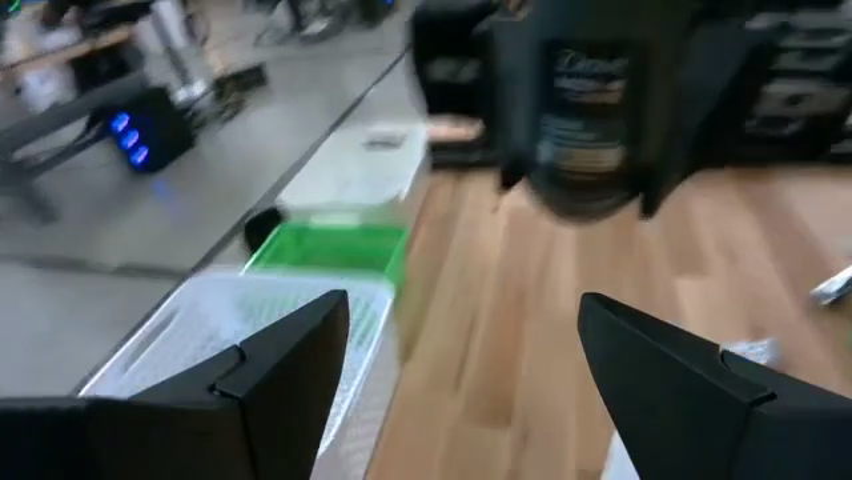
Are my fingertips within 0.18 m of the white perforated bin seen at (x=222, y=306)?
a) No
b) Yes
a
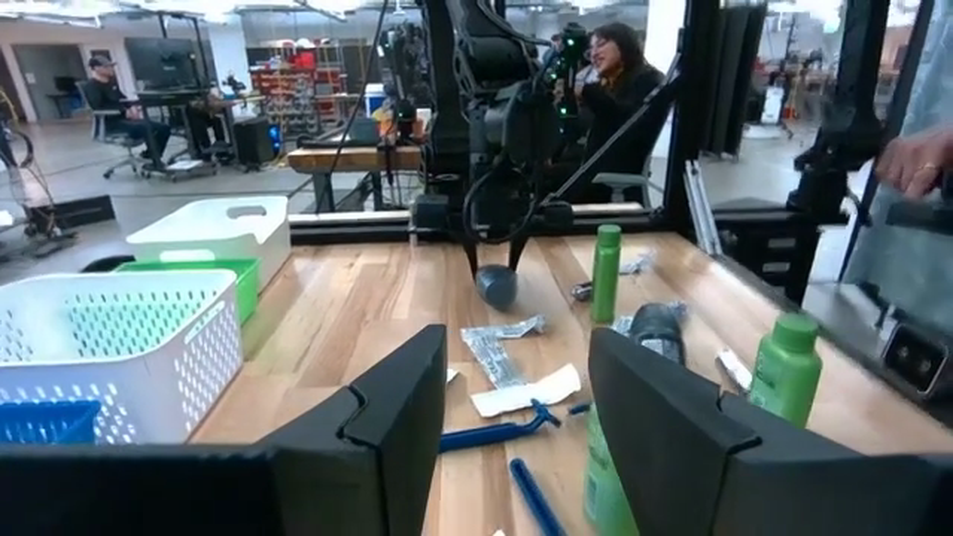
Are my fingertips within 0.6 m of the blue bin seen at (x=37, y=423)?
a) Yes
b) No
a
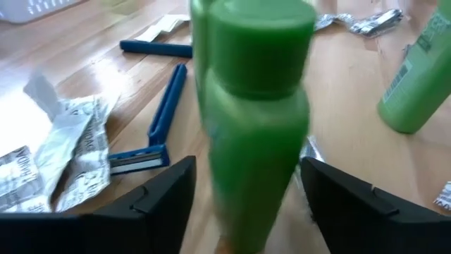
Are my fingertips within 0.7 m of the white perforated basket seen at (x=16, y=11)?
a) Yes
b) No
a
